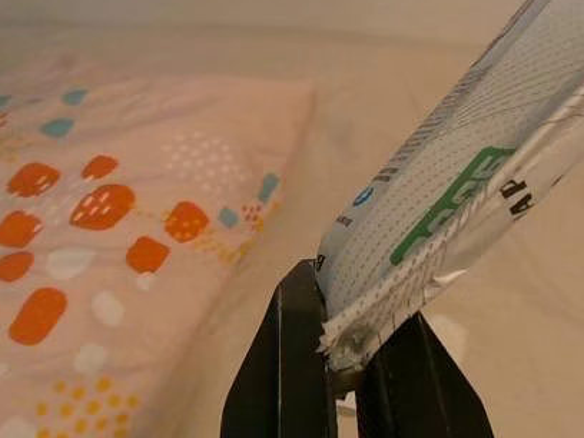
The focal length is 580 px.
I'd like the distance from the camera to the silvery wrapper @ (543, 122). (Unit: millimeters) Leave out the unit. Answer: 69
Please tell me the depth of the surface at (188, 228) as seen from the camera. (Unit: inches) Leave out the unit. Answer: 15.7
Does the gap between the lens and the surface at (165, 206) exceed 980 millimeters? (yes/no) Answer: no
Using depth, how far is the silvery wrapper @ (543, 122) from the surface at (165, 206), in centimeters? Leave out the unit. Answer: 35.2
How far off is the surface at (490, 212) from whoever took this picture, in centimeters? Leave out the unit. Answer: 7.0
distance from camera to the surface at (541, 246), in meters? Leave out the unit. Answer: 0.573
